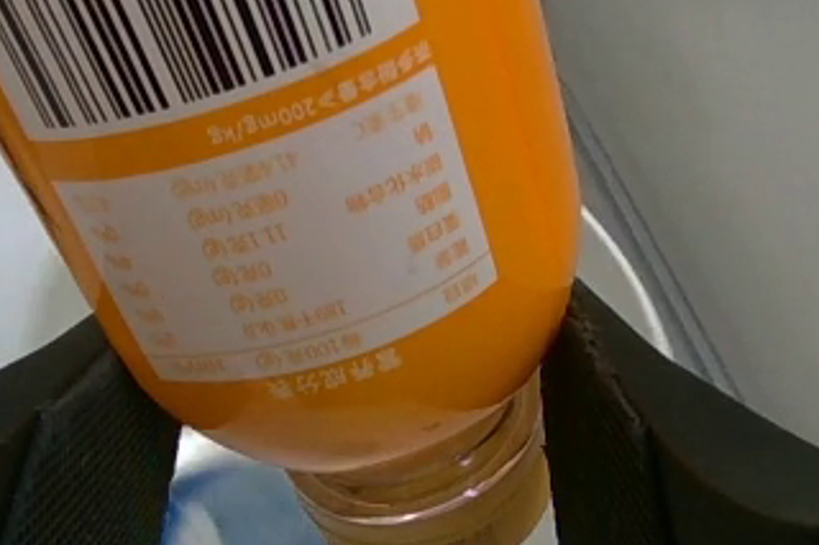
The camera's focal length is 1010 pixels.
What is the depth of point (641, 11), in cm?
66.5
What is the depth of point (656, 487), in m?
0.075
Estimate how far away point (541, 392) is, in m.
0.134
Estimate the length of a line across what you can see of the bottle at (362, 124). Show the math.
Physical size ≈ 5.3 cm
Opposite edges: (43, 214), (551, 71)
Apparent size = √((551 − 43)² + (214 − 71)²) = 528 px
